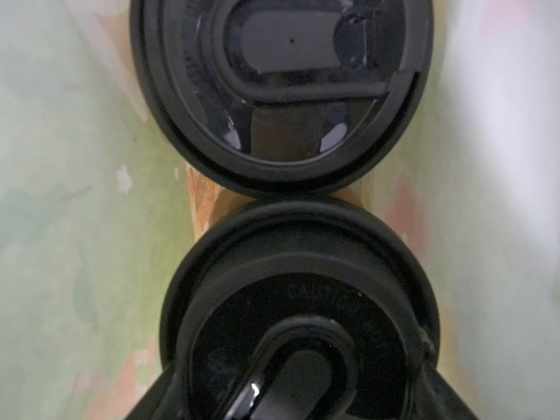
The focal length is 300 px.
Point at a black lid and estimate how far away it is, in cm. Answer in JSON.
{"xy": [298, 309], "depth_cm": 7.7}
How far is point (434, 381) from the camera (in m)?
0.07
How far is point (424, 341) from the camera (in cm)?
8.4
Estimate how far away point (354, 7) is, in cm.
7.7
